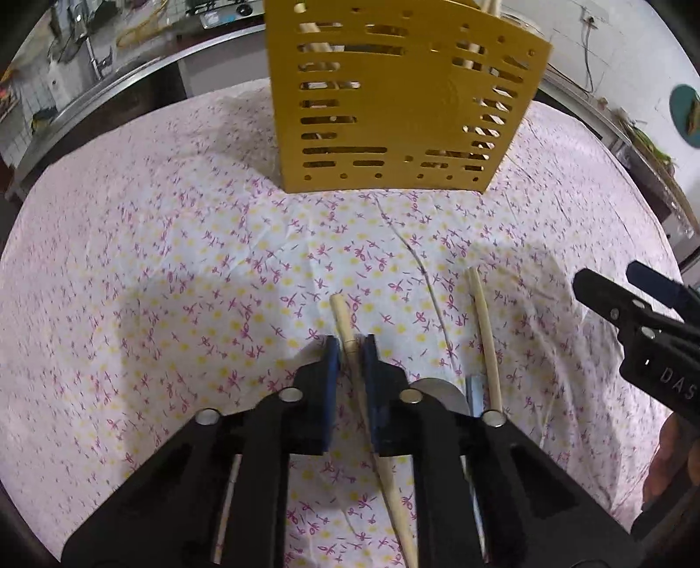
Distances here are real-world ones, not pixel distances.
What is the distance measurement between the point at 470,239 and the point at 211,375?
169mm

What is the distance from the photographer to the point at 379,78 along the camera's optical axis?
0.106 meters

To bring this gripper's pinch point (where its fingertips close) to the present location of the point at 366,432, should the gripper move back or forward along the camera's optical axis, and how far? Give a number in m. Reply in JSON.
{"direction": "back", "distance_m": 0.022}

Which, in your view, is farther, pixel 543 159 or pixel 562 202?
pixel 543 159

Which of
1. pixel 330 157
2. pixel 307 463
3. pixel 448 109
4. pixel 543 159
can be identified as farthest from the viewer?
pixel 543 159

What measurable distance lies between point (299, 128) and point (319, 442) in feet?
0.468

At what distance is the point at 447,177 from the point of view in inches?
6.90

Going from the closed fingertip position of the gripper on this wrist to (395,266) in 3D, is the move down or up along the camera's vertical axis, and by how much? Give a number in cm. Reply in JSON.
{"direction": "up", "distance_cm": 4.1}

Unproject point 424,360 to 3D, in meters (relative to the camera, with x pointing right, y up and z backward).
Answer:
(0.037, -0.040, -0.125)

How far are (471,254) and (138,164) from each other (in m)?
0.288

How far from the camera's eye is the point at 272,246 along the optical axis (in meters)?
0.148

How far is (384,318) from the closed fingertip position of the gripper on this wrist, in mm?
24

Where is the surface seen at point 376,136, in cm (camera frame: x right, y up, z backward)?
(1.6, 8.1, -13.8)

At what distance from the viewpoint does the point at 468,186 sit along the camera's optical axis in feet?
0.594

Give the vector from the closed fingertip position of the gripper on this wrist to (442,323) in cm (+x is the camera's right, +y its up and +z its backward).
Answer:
(4.9, 1.1, -0.4)

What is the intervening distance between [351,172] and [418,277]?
0.254 ft

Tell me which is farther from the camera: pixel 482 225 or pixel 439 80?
pixel 482 225

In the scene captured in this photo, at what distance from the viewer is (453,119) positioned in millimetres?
128

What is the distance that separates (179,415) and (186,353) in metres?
0.033

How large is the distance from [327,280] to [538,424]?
0.148m

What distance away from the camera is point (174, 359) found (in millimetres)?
115

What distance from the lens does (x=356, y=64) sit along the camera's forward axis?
97mm

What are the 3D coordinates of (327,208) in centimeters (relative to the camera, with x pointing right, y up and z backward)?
(-1.4, 4.4, -16.5)

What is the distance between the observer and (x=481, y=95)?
0.112 meters

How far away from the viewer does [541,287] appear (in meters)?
0.150

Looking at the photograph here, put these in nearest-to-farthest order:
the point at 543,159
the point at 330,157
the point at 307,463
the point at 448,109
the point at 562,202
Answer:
the point at 307,463 → the point at 448,109 → the point at 330,157 → the point at 562,202 → the point at 543,159

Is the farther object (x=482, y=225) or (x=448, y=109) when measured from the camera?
(x=482, y=225)
